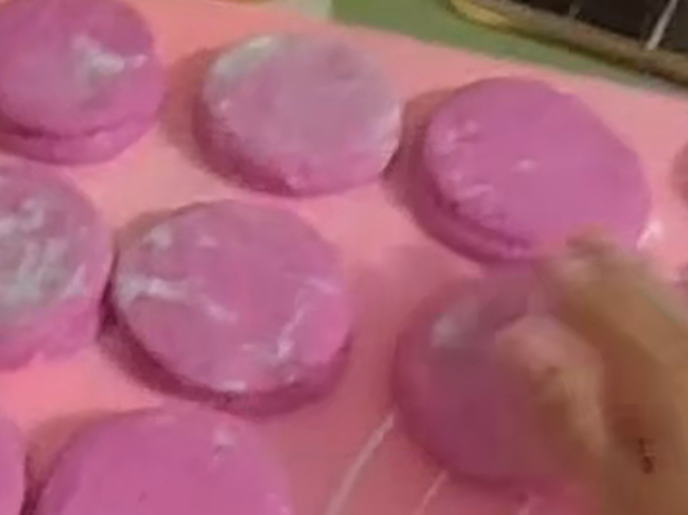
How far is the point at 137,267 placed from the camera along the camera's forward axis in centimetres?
41.4

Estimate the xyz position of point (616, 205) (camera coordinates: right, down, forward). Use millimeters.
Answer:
(92, -17, 466)

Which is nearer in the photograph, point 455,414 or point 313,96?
point 455,414

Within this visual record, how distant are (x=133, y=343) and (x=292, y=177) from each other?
9.0 centimetres

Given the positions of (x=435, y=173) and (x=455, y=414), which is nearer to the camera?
(x=455, y=414)

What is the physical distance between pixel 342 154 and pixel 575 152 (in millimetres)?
82

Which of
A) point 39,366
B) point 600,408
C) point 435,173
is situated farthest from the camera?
point 435,173

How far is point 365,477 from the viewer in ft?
1.294

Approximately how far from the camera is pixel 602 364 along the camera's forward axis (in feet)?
1.141

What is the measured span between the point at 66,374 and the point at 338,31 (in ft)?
0.623

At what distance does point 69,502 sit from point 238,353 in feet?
0.243

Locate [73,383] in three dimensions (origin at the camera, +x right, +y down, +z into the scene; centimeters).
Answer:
(-8.4, 3.9, 39.7)

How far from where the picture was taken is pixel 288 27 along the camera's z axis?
522 mm

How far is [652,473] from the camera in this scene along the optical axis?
32.1cm

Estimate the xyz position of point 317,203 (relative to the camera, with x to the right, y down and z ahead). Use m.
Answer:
(-0.010, -0.018, 0.458)

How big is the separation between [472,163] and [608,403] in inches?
5.84

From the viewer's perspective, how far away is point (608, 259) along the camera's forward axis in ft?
1.325

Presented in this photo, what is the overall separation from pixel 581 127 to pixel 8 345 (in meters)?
0.222

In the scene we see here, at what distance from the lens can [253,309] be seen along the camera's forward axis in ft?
1.356

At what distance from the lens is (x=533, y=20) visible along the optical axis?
0.552 meters

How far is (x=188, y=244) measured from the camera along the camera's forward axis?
422 mm

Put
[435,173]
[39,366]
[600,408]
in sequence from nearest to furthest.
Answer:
[600,408] → [39,366] → [435,173]
